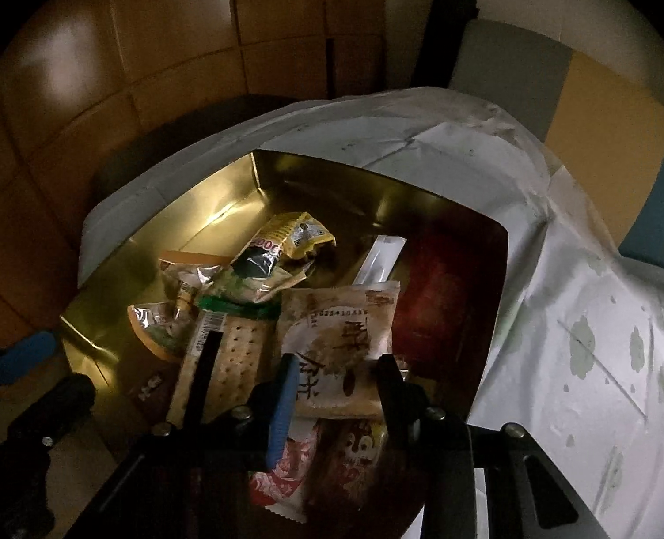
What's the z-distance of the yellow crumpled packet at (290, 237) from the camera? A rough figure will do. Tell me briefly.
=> Close to 0.20 m.
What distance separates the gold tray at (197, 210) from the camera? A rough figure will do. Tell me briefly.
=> 0.25 m.
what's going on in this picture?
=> a gripper with dark fingers is over a shiny gold tray of assorted packaged snacks, which sits on a wrinkled, stained white covering.
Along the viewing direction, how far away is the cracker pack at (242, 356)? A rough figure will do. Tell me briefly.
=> It's roughly 0.14 m from the lens.
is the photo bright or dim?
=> it's pretty dim, with dark shadows around the edges and the lower part of the shot.
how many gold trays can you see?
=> just one
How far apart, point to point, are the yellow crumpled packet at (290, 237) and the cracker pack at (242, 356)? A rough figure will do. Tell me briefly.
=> ~0.10 m
